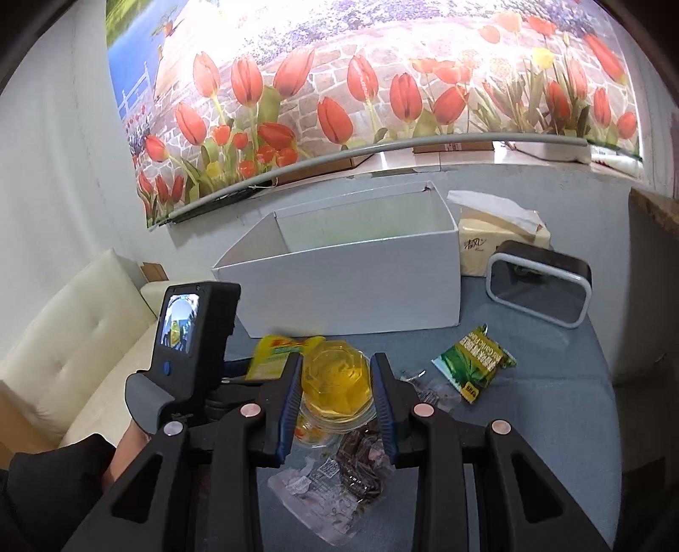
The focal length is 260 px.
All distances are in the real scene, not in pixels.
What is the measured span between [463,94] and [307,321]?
47.5cm

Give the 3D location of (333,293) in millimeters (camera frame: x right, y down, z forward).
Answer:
(-1, 0, 282)

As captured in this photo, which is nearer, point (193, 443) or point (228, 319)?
point (193, 443)

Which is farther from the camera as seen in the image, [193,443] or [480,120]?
[480,120]

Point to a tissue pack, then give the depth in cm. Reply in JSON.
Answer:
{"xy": [499, 238], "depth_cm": 28.3}

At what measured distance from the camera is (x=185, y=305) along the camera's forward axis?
167mm

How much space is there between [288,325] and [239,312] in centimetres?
7.0

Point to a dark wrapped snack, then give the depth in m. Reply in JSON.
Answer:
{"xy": [361, 463], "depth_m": 0.179}

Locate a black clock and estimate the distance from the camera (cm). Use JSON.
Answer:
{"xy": [539, 289], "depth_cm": 26.4}

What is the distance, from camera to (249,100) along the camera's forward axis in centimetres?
42.8

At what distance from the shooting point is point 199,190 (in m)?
0.603

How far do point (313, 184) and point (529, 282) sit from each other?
473 millimetres

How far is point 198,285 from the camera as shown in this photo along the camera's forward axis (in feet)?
0.546

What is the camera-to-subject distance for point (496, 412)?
7.11 inches

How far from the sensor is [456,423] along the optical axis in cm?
7.3

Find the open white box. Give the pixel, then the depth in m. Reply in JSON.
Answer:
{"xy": [352, 285], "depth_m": 0.271}

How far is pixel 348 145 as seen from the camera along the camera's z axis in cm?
45.5

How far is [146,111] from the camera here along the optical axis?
483mm

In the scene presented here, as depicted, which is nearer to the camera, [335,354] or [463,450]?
[463,450]

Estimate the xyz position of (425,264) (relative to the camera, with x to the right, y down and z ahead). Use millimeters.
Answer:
(87, -28, 239)
